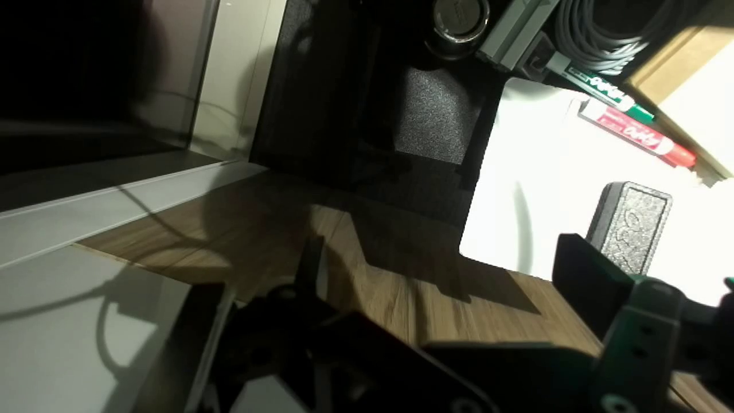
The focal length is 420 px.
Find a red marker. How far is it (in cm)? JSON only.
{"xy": [639, 132], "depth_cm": 43.1}
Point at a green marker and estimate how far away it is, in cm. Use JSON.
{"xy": [602, 89], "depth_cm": 43.2}
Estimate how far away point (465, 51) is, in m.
0.461
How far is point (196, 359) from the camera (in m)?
0.088
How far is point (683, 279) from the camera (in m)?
0.437
